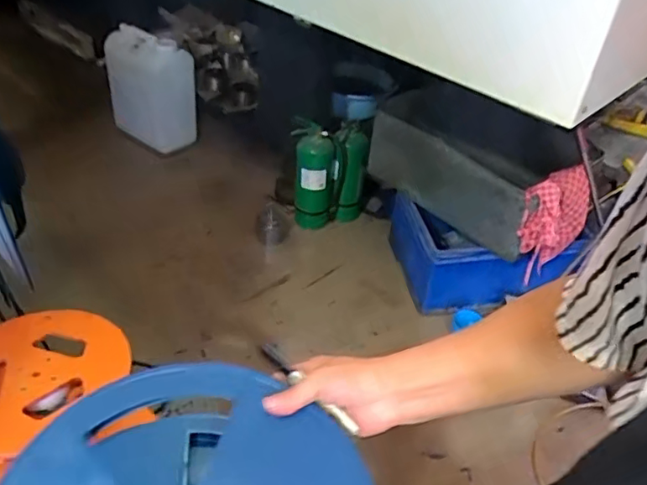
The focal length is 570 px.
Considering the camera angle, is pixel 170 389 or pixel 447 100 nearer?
pixel 170 389

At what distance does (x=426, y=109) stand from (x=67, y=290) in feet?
3.789

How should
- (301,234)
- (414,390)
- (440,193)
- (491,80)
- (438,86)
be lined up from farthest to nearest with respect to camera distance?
(301,234)
(438,86)
(440,193)
(491,80)
(414,390)

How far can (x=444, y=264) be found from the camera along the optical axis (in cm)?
158.2

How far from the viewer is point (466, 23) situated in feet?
2.883

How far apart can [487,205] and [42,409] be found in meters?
1.083

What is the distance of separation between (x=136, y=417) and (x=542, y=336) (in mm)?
345

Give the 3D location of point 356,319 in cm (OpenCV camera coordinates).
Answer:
(9.5, 22.2, 164.0)

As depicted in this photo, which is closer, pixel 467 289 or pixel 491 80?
pixel 491 80

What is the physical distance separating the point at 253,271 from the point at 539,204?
1045 mm

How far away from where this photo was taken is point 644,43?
1.126 meters

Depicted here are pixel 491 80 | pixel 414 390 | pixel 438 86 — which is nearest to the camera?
pixel 414 390

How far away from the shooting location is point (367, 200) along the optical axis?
6.421 ft

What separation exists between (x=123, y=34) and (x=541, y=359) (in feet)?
6.501

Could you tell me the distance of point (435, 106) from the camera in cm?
161.3

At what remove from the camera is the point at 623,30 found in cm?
98.3

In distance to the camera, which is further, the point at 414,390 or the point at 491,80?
the point at 491,80

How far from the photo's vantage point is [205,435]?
49.7cm

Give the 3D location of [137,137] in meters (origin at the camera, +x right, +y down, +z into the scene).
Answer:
(-0.725, -0.410, 2.233)

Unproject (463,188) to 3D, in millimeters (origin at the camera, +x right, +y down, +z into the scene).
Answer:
(368, -142, 1477)

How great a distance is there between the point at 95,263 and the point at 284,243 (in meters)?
0.571

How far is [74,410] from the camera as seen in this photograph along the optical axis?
0.495 meters

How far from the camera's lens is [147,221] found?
1.813 m
